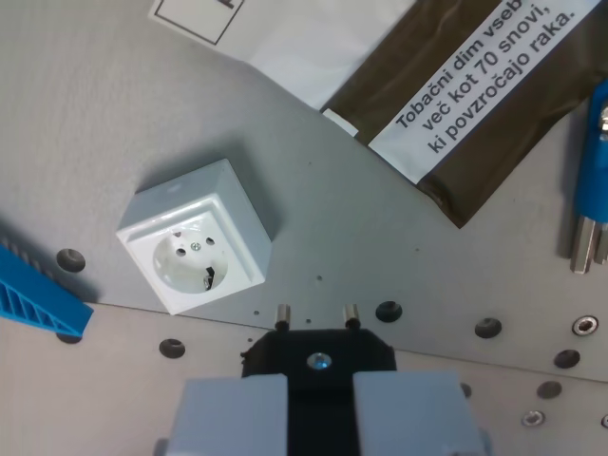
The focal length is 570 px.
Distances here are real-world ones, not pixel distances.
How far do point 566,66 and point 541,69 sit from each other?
0.012 meters

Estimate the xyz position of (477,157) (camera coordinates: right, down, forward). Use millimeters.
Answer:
(94, -45, 317)

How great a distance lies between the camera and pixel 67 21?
307mm

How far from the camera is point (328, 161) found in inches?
13.49

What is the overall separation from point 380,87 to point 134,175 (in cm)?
15.3

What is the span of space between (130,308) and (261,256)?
116mm

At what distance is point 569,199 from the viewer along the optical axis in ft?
1.171

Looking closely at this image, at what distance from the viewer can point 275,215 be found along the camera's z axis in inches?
14.18

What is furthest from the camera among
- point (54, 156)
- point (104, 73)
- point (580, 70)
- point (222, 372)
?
point (222, 372)

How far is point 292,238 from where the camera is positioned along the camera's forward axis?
368 millimetres

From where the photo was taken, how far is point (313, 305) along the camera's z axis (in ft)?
1.290

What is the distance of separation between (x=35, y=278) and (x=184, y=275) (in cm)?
10.1

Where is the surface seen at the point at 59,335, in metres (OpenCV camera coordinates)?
(-0.171, 0.067, 0.405)

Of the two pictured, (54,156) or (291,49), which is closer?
(291,49)

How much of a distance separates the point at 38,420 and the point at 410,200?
0.326 m

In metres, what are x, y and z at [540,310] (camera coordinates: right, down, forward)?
(0.160, 0.048, 0.397)

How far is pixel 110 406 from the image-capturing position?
437mm

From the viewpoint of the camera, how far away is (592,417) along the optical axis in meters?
0.449

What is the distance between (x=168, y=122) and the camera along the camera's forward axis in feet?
1.089

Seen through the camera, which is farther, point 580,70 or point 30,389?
point 30,389

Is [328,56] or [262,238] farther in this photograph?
[262,238]

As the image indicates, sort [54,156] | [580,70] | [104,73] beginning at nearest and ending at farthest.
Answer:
[580,70]
[104,73]
[54,156]

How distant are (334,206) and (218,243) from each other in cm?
7.8
